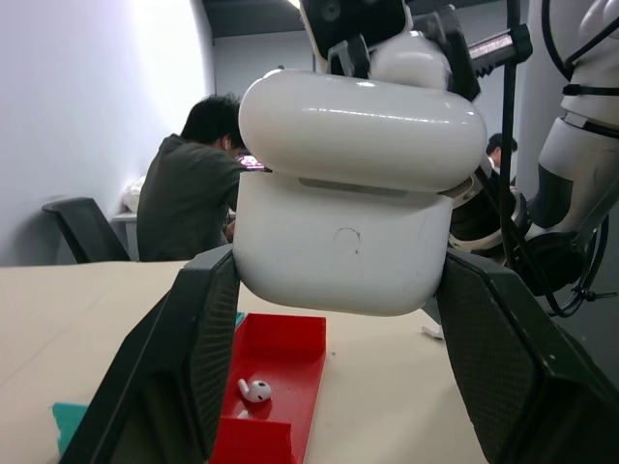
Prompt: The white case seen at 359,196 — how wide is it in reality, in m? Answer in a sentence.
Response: A gripper closing on the white case seen at 359,196 needs an opening of about 0.050 m.

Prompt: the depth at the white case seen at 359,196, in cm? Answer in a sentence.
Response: From where the picture was taken, the white case seen at 359,196 is about 8.7 cm away.

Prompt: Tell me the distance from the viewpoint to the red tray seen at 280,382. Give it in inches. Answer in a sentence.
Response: Seen from the camera, the red tray seen at 280,382 lies at a depth of 12.6 in.

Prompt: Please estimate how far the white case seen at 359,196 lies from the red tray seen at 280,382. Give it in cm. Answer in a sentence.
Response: The distance of the white case seen at 359,196 from the red tray seen at 280,382 is about 27.2 cm.

